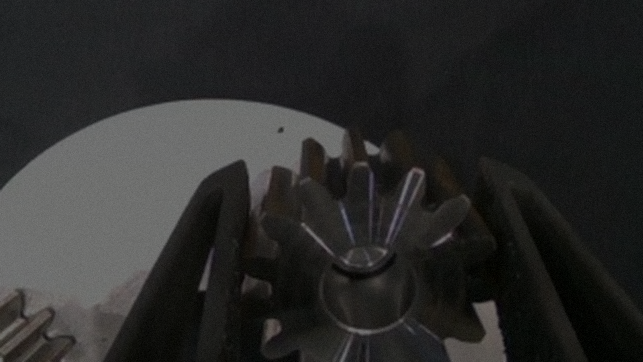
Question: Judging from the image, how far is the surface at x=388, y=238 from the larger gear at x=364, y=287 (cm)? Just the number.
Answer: 0.9

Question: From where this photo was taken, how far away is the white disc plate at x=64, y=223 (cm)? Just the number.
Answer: 14.8

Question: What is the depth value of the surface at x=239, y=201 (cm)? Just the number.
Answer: 11.0

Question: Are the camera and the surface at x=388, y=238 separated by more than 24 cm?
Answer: nope

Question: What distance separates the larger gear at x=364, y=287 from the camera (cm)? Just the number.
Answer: 10.4

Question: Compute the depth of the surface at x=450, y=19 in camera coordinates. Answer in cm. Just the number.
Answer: 15.2

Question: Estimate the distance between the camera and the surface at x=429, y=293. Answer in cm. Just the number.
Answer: 10.4

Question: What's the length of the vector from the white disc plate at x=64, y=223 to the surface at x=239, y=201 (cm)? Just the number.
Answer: 5.9

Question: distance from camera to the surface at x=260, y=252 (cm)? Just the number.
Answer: 10.6

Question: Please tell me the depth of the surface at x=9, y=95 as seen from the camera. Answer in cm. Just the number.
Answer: 15.3

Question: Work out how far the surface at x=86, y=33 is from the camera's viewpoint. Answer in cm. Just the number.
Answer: 15.1

